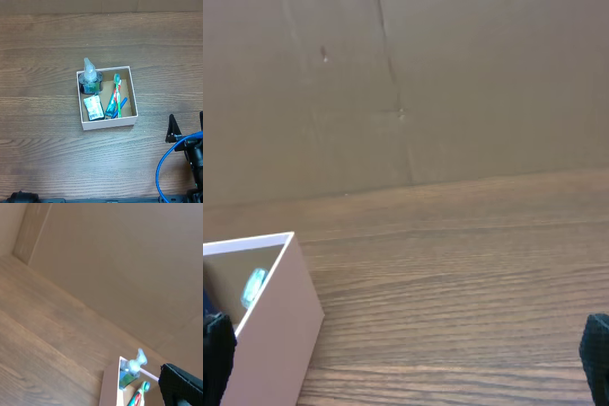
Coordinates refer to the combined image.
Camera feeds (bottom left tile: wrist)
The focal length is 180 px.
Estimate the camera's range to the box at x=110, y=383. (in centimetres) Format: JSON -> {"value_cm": 60.7}
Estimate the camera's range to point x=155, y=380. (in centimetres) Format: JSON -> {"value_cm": 68.6}
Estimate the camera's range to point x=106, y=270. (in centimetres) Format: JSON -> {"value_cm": 86.5}
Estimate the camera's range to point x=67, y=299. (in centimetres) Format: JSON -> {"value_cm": 91.5}
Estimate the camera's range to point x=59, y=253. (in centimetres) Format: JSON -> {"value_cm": 87.0}
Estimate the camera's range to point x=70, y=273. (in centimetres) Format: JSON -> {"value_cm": 90.7}
